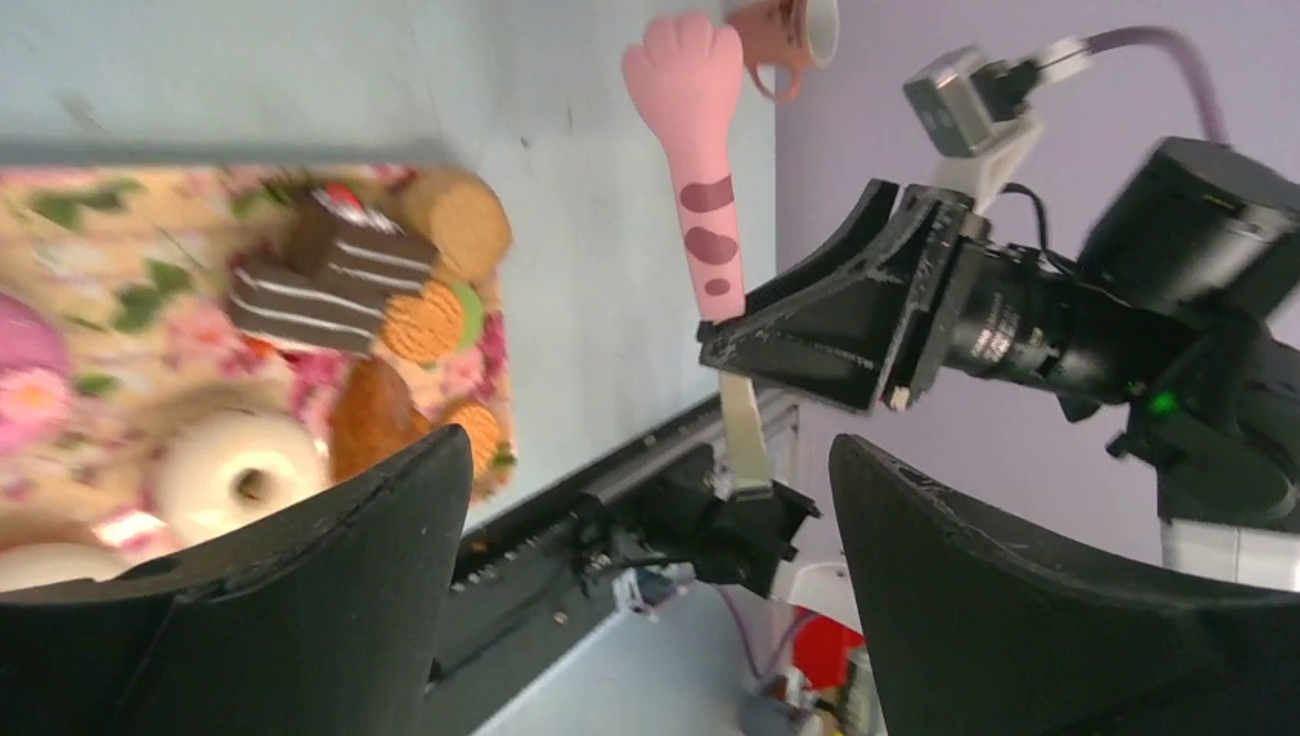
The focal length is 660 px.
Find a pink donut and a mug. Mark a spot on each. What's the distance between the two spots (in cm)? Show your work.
Pink donut: at (34, 345), depth ≈ 23.1 cm
Mug: at (791, 39), depth ≈ 56.9 cm
Gap in the image plane ≈ 43.8 cm
Depth gap = 56.9 - 23.1 = 33.8 cm
Total distance = √(gap in the image plane² + depth gap²) = √(43.8² + 33.8²) = 55.3 cm
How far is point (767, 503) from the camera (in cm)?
53.4
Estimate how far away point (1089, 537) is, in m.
0.68
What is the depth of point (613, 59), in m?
0.50
